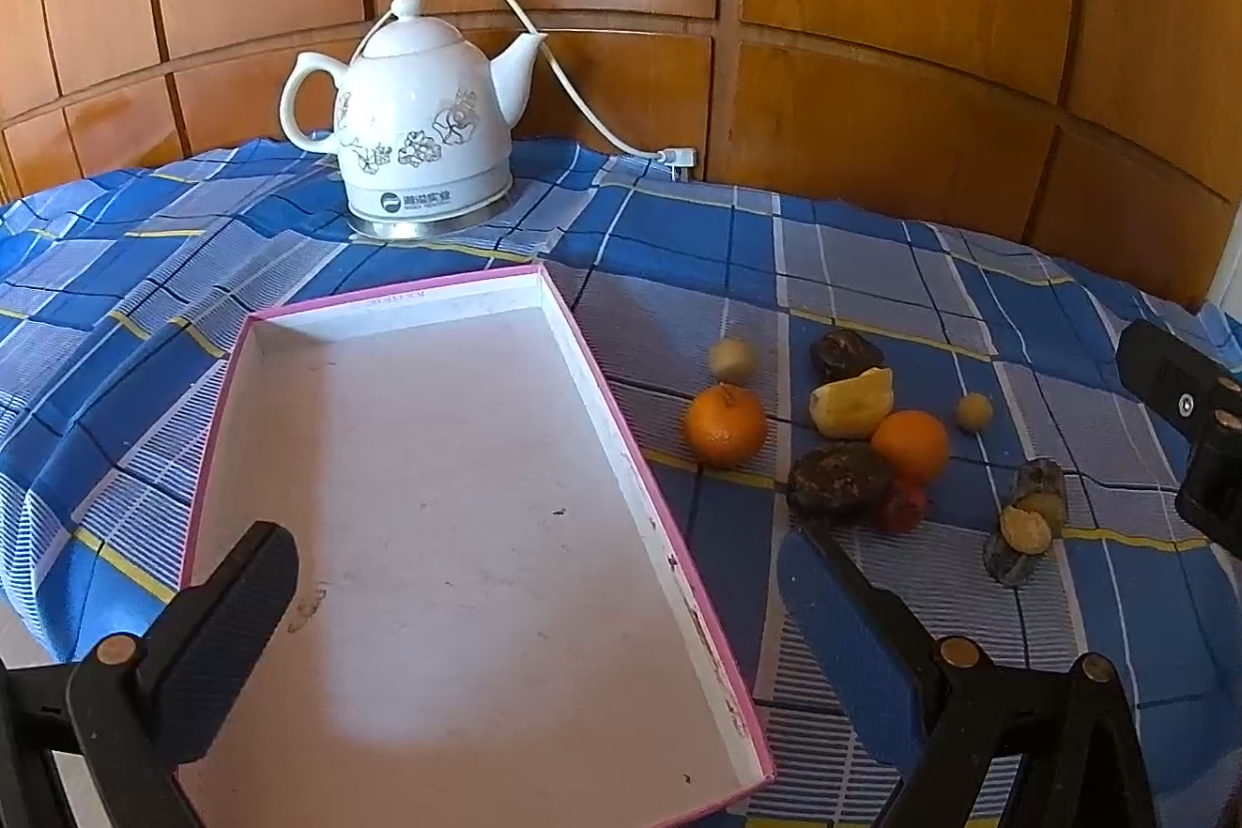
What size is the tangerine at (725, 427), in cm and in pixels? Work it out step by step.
Actual span ≈ 3.7 cm
Edges: (705, 390), (744, 461)
Span in the image = sqrt((744 - 705)^2 + (461 - 390)^2) = 81 px
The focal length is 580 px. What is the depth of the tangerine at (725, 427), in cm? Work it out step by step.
Depth = focal length * actual span / span in the image = 580 * 3.7 / 81 = 26.5 cm
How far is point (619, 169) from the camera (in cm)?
56.4
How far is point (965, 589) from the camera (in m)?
0.194
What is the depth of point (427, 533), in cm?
23.6
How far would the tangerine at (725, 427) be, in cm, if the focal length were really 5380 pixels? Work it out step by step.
Depth = focal length * actual span / span in the image = 5380 * 3.7 / 81 = 245.8 cm
